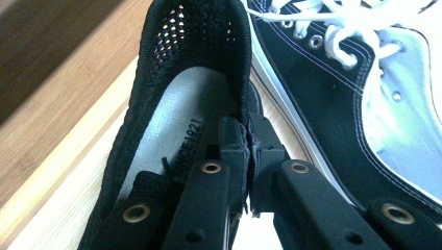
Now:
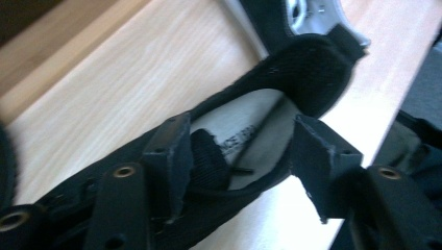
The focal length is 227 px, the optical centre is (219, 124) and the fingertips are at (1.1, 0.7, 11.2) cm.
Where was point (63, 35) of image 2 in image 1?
[54, 128]
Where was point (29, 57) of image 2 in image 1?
[16, 161]
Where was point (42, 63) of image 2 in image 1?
[30, 173]
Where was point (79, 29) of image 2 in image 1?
[74, 118]
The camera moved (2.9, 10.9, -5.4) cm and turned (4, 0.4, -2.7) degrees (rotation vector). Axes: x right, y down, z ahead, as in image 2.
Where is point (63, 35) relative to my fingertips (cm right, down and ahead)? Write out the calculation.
Same point in image 1: (54, 128)
Lens distortion: small
With the camera's turn undone = (54, 128) rotated by (-4, -0.4, 2.7) degrees = (51, 136)
Shift in y = 136 - 35 = 101 px
Pixels from centre = 136 - 124 = 12 px
Depth = (focal length * move down - pixels from centre * move ahead) / shift = (227 * 10.9 - 12 * (-5.4)) / 101 = (2474.3 - (-64.8)) / 101 = 2539.1 / 101 = 25.1 cm
Right of the camera ≈ -17.6 cm
Down from the camera ≈ -9.9 cm
From the fingertips = (right, down, depth) - fingertips = (-17.6, -9.9, 25.1) - (1.1, 0.7, 11.2) = (-18.7, -10.6, 13.9) cm
If I closed now, would that point be between the fingertips? no
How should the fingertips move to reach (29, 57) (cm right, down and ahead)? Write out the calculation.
Same point in image 1: (16, 161)
Lens distortion: small
With the camera's turn undone = (16, 161) rotated by (-4, -0.4, 2.7) degrees = (9, 168)
Shift in y = 168 - 57 = 111 px
Pixels from centre = 168 - 124 = 44 px
Depth = (focal length * move down - pixels from centre * move ahead) / shift = (227 * 10.9 - 44 * (-5.4)) / 111 = (2474.3 - (-237.6)) / 111 = 2711.9 / 111 = 24.4 cm
Right of the camera ≈ -20.7 cm
Down from the camera ≈ -7.3 cm
From the fingertips = (right, down, depth) - fingertips = (-20.7, -7.3, 24.4) - (1.1, 0.7, 11.2) = (-21.8, -8.0, 13.2) cm
If I closed now, would that point be between the fingertips? no
